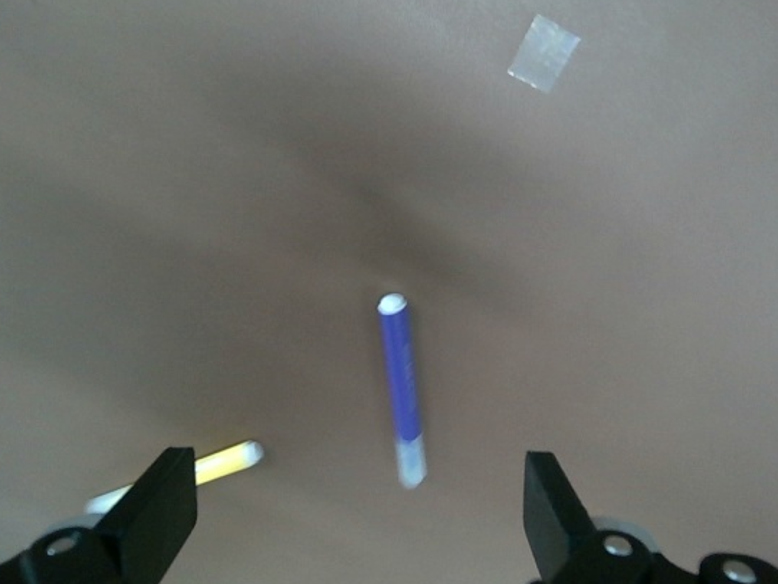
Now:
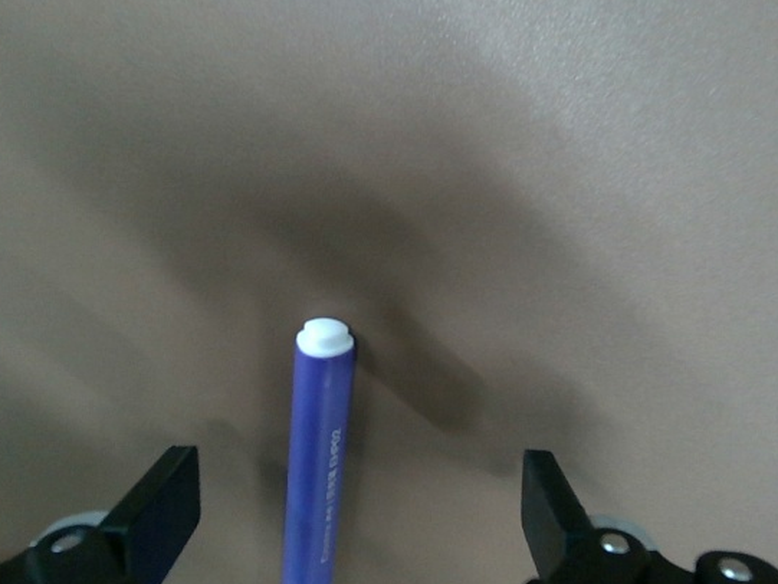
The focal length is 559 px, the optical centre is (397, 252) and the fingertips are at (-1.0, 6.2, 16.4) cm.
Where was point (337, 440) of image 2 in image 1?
[407, 350]
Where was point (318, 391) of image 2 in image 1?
[393, 330]
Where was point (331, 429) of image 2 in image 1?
[404, 340]
